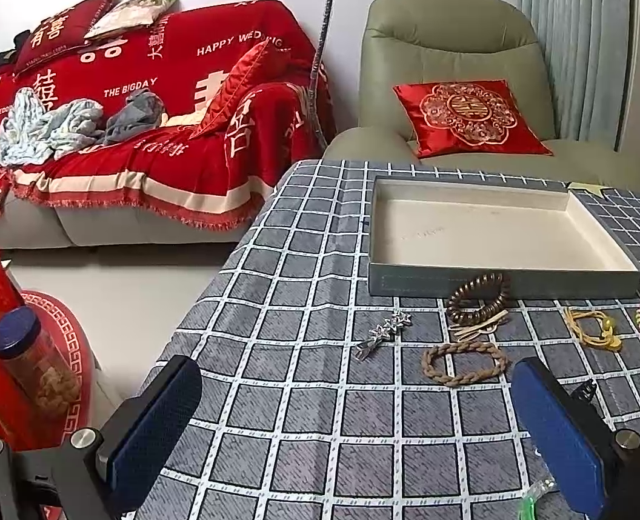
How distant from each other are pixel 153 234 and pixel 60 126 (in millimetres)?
721

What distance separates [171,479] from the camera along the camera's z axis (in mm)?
194

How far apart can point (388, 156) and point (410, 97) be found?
0.41 metres

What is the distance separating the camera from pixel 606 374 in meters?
0.23

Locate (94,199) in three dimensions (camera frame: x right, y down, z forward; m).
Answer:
(-0.781, -0.201, 1.107)

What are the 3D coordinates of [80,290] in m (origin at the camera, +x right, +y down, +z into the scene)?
(-0.962, 0.123, 1.276)

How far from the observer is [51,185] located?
1.12 metres

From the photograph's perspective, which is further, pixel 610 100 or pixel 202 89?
pixel 202 89

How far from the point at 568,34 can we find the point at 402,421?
1.59m

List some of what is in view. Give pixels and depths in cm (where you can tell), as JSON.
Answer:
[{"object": "braided brown band", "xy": [464, 363]}, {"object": "red-covered sofa", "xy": [139, 165], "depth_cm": 107.8}, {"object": "jar", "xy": [31, 365]}, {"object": "silver hair clip", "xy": [383, 333], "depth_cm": 29.3}]

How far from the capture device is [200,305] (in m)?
0.33

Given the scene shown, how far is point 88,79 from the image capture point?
1460 mm

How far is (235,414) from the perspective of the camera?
0.788 feet

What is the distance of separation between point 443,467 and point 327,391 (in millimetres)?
97

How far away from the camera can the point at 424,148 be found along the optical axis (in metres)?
1.02

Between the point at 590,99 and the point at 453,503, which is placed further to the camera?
the point at 590,99

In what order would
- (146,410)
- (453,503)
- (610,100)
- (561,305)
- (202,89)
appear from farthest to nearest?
(202,89) > (610,100) > (561,305) > (453,503) > (146,410)

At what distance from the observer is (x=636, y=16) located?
2.448 feet
